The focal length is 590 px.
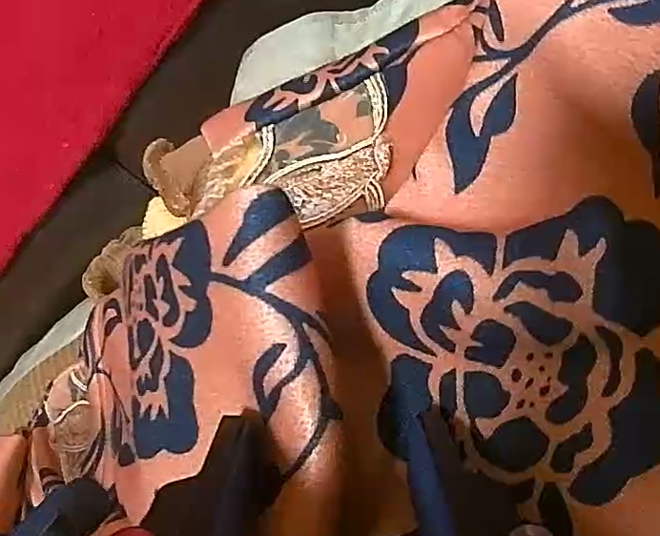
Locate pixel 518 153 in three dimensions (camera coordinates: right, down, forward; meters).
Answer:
(0.040, -0.024, 0.119)

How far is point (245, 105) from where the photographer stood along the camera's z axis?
8.25 inches

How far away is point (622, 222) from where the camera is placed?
9.7 cm

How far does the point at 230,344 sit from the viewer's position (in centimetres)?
13.0

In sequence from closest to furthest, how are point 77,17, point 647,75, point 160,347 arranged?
point 647,75 → point 160,347 → point 77,17

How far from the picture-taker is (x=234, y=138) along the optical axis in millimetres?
203

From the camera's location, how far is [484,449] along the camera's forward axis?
106mm

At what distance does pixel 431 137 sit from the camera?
154 mm

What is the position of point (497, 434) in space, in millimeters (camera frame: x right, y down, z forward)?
(32, 31, 105)

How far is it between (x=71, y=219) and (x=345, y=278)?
305 mm

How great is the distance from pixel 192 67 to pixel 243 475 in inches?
9.60

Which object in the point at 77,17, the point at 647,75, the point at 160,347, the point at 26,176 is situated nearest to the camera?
the point at 647,75

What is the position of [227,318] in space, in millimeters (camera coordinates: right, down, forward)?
(-23, 11, 132)

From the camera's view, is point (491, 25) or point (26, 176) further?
point (26, 176)

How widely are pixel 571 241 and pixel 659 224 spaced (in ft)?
0.060

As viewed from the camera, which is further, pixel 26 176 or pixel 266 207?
pixel 26 176

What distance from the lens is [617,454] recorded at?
0.087m

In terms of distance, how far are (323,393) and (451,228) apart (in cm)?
4.4

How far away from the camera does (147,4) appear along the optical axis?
0.885ft

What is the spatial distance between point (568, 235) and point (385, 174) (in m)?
0.065

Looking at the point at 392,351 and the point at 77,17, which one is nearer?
the point at 392,351

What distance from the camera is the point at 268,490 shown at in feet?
0.369
